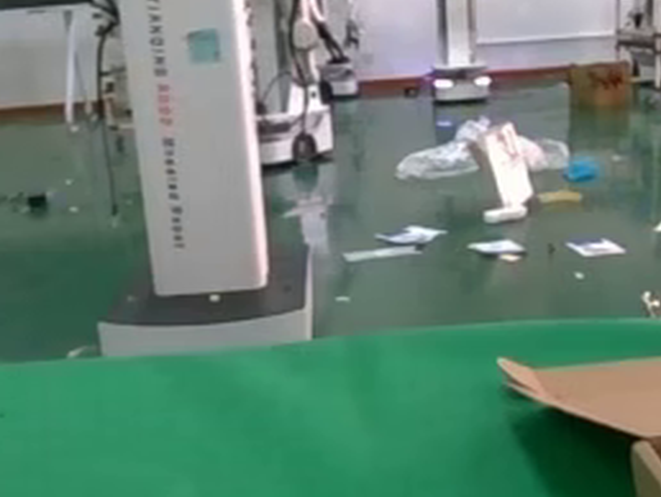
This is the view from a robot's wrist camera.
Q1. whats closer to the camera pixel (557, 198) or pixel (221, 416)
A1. pixel (221, 416)

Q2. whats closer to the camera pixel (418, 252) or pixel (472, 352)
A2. pixel (472, 352)

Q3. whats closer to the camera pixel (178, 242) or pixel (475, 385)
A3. pixel (475, 385)

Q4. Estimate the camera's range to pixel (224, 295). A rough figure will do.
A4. approximately 8 feet

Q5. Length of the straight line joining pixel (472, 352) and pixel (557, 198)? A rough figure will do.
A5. approximately 11 feet

